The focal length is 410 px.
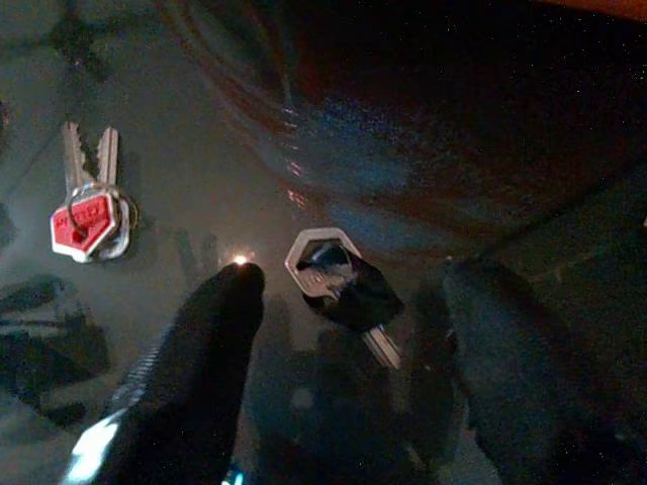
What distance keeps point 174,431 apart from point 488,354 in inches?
2.29

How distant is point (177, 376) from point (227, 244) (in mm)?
65

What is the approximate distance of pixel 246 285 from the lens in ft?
0.324

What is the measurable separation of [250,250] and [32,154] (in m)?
0.088

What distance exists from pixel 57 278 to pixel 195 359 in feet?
0.296

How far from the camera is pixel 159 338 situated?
7.2 cm

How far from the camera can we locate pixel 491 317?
3.17 inches

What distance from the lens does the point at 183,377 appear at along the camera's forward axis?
0.210ft

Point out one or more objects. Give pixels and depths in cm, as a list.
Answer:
- black-headed key (339, 284): 11.3 cm

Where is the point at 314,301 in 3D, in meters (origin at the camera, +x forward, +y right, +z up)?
(0.114, -0.002, -0.018)

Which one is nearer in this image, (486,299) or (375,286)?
(486,299)

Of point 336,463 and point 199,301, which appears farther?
point 336,463

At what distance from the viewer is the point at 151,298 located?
0.124 meters

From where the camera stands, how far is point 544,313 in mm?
75

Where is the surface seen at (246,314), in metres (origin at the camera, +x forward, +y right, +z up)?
(0.095, -0.018, -0.018)

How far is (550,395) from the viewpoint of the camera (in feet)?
0.207

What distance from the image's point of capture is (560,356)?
65 millimetres

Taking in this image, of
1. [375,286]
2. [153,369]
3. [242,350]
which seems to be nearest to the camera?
[153,369]
